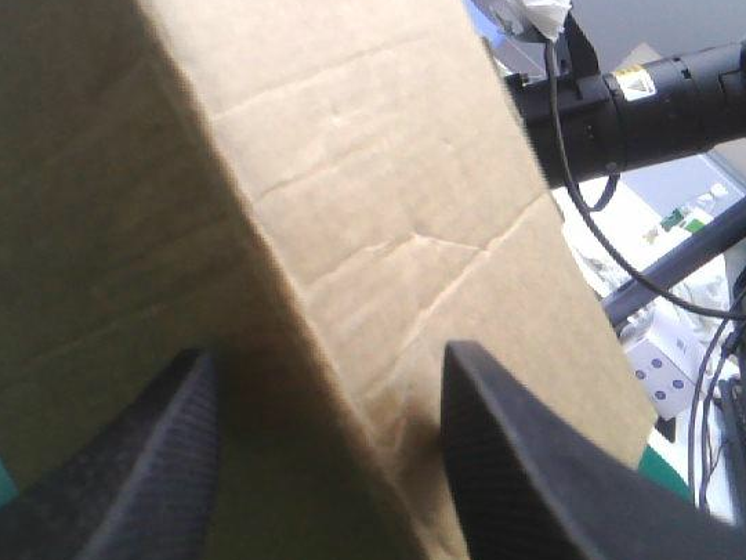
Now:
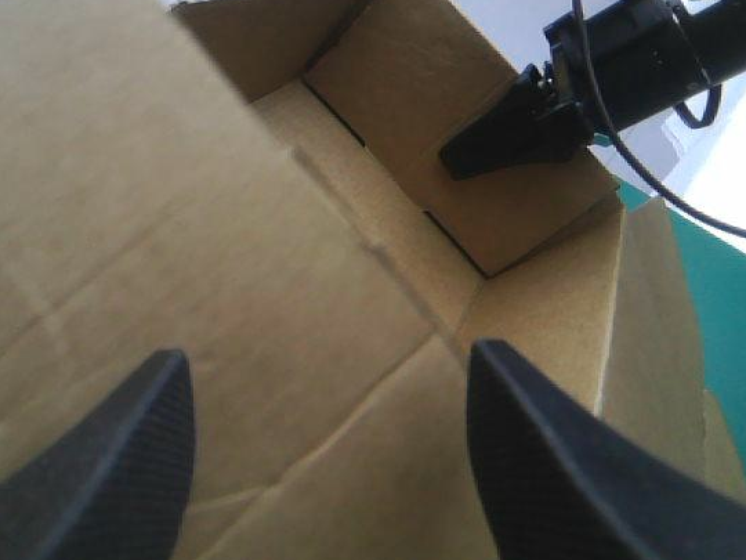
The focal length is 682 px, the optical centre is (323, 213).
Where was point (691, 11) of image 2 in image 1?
[628, 97]
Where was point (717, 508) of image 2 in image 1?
on the gripper
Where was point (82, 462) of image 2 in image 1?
on the gripper
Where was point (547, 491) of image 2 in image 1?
on the gripper
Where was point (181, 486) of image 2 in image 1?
on the gripper
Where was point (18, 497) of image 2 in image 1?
on the gripper
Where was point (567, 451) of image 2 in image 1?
on the gripper
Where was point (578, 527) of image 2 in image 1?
on the gripper
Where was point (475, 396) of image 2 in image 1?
on the gripper
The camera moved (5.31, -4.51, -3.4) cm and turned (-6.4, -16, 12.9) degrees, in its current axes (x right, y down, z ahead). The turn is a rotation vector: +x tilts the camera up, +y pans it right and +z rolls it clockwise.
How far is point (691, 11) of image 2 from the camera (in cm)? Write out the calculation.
In image 1: (628, 97)
Lens distortion: small
Corrected for the turn = (628, 97) rotated by (6.4, 16, -12.9) degrees = (858, -119)
Disparity in x = 858 − 691 = 167 px
Pixels from centre = 858 − 323 = 535 px
Depth = (focal length × move right − pixels from centre × move ahead) ÷ disparity = (682 × 5.31 − 535 × (-3.4)) ÷ 167 = (3621.42 − (-1819)) ÷ 167 = 5440.42 ÷ 167 = 32.6 cm
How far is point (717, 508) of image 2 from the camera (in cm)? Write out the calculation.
In image 1: it moves with the camera, so can't triangulate
Estimated depth ≈ 6.8 cm
